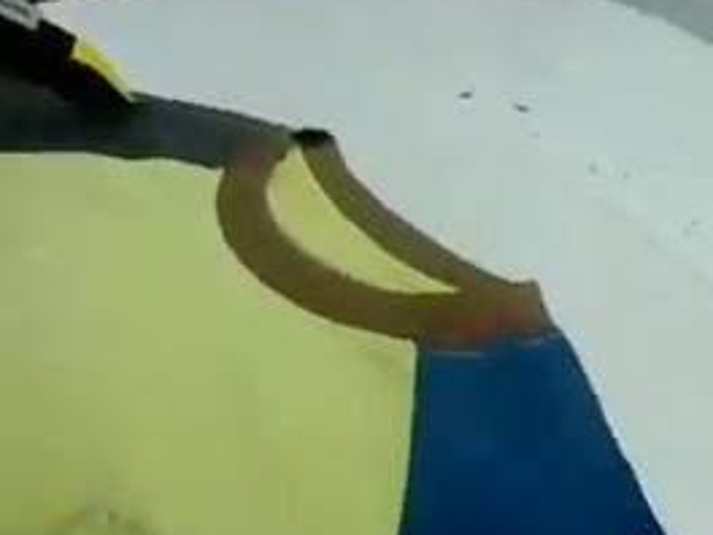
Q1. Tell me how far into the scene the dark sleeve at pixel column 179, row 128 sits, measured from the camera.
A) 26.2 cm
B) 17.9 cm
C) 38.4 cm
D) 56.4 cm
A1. A)

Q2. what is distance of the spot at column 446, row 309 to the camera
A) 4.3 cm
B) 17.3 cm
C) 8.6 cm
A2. B)

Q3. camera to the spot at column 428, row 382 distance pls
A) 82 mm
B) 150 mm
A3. B)

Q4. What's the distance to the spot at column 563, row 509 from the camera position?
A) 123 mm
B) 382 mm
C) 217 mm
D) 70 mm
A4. A)

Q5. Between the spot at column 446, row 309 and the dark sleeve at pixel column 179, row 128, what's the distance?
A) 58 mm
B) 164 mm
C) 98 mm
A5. B)

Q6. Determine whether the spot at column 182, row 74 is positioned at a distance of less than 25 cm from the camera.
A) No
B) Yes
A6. A)

